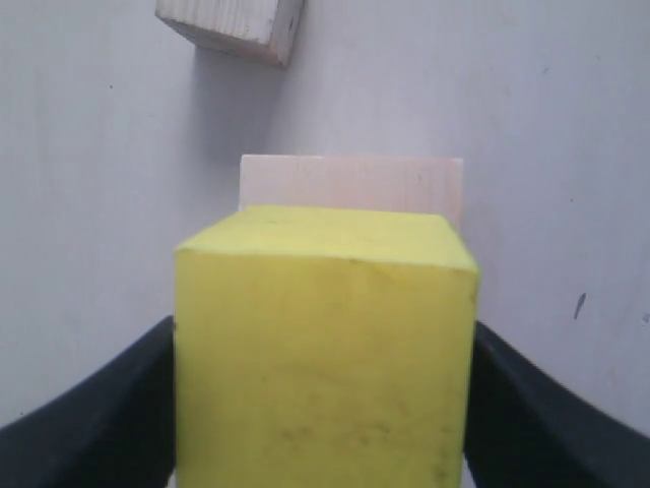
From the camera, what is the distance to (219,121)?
256 millimetres

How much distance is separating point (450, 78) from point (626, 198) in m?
0.10

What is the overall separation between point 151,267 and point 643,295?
9.74 inches

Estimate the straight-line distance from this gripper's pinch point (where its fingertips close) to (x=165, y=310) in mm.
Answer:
171

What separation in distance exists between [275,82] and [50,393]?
20.8 cm

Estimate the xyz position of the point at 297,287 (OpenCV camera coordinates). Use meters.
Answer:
(-0.005, 0.011, 0.086)

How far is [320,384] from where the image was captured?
0.09m

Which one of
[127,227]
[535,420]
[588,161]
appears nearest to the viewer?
[535,420]

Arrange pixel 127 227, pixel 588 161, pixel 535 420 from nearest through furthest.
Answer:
pixel 535 420, pixel 588 161, pixel 127 227

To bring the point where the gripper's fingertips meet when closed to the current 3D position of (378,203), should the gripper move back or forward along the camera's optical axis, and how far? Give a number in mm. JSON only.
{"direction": "forward", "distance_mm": 53}

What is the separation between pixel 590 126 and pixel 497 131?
1.70 inches

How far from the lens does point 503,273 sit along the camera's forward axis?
250 mm

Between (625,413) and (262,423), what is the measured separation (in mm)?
247

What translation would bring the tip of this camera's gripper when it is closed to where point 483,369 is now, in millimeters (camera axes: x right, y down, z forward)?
(29, -4, -23)

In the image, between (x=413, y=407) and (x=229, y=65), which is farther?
(x=229, y=65)

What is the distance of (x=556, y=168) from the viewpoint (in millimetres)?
244

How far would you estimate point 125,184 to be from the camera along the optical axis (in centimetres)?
26.3

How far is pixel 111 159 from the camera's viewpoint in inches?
10.35

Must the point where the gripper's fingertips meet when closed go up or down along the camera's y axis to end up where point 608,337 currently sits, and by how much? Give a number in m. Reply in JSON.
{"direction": "down", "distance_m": 0.025}

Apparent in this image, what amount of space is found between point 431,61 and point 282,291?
19.2 centimetres

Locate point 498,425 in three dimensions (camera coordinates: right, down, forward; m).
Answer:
(0.031, 0.036, 0.090)

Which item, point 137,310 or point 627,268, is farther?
point 137,310

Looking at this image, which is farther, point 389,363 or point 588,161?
point 588,161

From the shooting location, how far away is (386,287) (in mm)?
85

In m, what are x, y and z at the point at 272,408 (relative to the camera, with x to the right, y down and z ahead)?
(-0.008, 0.029, 0.078)

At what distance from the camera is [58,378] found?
27.5 centimetres

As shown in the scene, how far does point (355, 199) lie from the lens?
0.17 m
